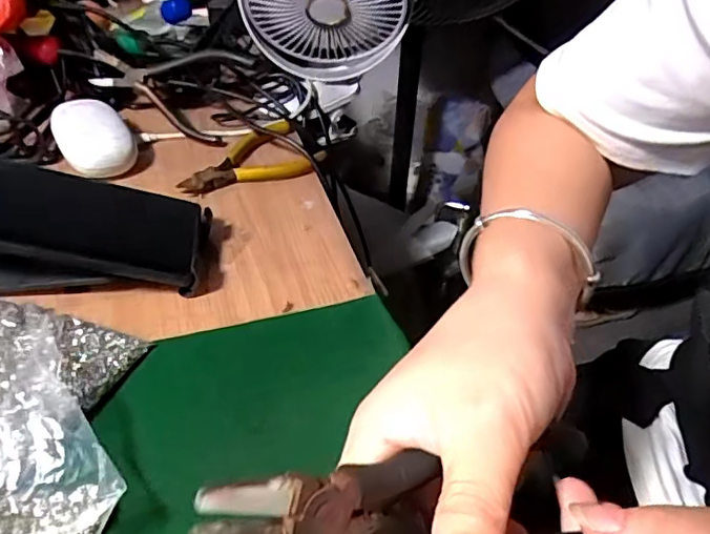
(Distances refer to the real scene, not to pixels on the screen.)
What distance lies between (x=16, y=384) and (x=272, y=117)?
0.337m

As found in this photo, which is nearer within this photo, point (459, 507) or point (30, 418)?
point (459, 507)

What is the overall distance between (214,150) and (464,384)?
38.3 centimetres

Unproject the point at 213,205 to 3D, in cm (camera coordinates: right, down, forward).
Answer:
(-10.8, -4.7, 44.7)

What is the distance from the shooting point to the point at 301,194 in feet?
1.510

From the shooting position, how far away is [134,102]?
544 millimetres

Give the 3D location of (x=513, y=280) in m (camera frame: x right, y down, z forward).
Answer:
(0.056, 0.005, 0.205)

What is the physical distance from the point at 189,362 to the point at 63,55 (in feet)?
1.198

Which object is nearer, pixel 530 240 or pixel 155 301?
pixel 530 240

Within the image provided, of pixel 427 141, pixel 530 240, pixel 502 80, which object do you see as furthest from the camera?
pixel 427 141

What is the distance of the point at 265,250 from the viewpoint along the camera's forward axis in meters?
0.411

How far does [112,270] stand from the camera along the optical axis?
0.347m

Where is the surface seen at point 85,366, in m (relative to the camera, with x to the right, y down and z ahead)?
(-0.143, 0.053, 0.311)

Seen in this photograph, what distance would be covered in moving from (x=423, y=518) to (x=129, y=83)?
469 millimetres

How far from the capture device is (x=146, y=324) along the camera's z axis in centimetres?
35.6

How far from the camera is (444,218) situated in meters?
0.889

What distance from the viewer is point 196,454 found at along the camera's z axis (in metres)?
0.296

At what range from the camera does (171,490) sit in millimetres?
280

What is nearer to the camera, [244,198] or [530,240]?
[530,240]

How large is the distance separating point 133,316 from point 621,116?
0.973 feet

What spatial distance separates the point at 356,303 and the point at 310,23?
1.009 ft

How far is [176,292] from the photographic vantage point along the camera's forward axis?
37.3cm

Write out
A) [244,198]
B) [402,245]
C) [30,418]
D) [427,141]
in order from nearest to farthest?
[30,418] → [244,198] → [402,245] → [427,141]
